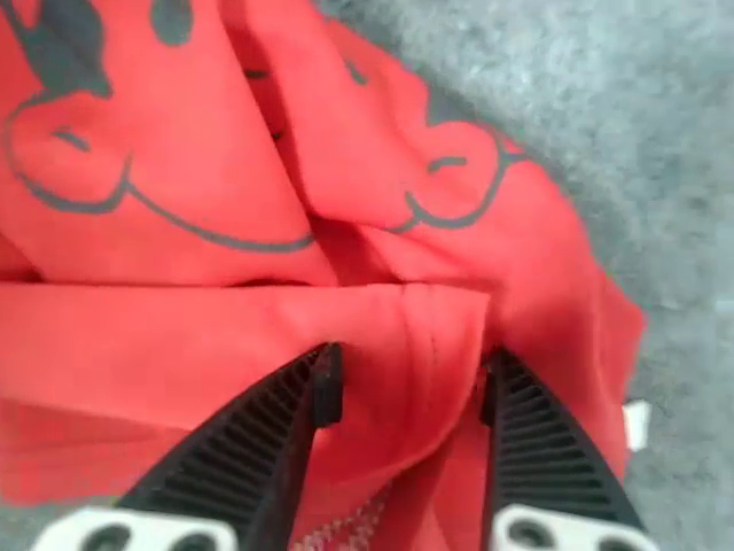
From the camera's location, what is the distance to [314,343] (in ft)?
0.452

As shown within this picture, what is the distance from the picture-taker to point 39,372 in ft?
0.440

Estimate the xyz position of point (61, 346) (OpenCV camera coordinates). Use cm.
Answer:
(-8.2, 1.8, 13.4)

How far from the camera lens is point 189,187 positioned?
5.02 inches

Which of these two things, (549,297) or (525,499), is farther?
(549,297)

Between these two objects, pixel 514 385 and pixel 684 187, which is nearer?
pixel 514 385

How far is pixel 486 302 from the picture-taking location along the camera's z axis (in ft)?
0.430

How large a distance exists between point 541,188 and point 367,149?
0.043 meters

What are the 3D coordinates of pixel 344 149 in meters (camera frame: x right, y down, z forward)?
(-0.008, -0.031, 0.125)

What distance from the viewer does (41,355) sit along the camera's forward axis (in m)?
0.134

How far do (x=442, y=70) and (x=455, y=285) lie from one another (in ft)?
0.184

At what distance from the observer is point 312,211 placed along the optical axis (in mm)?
134

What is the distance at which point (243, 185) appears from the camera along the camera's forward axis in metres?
0.127

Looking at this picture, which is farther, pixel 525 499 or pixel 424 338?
pixel 424 338

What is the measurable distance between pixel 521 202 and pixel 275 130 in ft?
0.206

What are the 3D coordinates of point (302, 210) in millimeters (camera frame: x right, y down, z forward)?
(-19, -17, 131)

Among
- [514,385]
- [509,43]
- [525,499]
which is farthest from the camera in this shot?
[509,43]

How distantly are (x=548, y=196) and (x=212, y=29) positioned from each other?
0.088 m

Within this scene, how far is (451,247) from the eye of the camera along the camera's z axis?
129 millimetres

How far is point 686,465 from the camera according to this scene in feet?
0.543

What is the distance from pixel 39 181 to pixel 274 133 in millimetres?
59

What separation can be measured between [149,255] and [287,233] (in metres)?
0.036

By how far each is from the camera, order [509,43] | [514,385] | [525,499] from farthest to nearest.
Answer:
[509,43] > [514,385] > [525,499]
